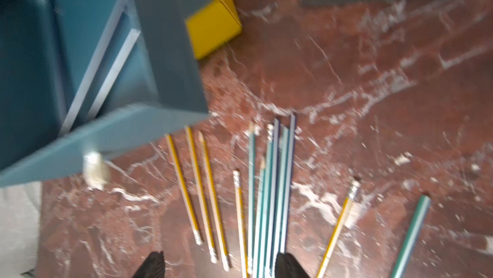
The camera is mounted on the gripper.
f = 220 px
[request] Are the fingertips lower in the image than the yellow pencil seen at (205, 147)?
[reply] yes
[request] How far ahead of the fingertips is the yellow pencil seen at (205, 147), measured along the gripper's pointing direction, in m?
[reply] ~0.22 m
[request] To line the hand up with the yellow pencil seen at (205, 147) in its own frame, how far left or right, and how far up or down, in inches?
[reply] left 1 in and down 3 in
